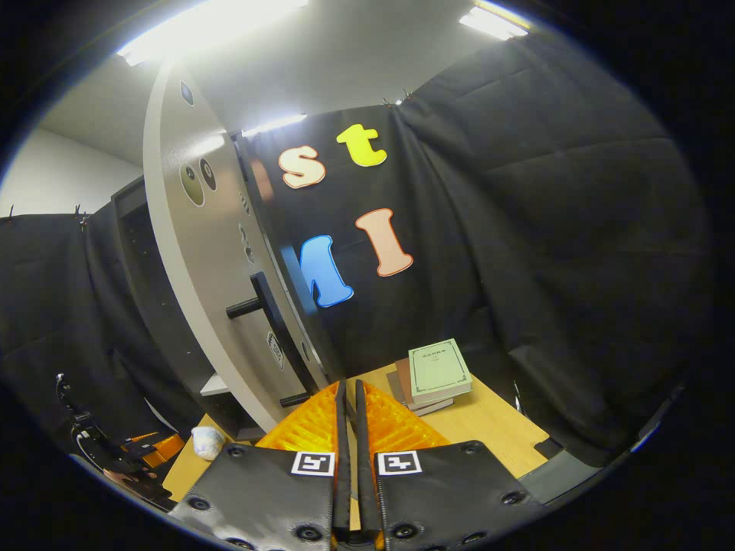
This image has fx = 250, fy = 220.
range to the book at (439, 371) (centimeters): 65.7
the surface at (455, 315) depth estimate (centimeters): 106.8
Euclidean the surface at (264, 159)–the book at (439, 371) (centimeters): 115.6
sensor-to-surface at (371, 313) distance (centimeters): 103.3
the surface at (348, 350) observed depth (centimeters): 100.4
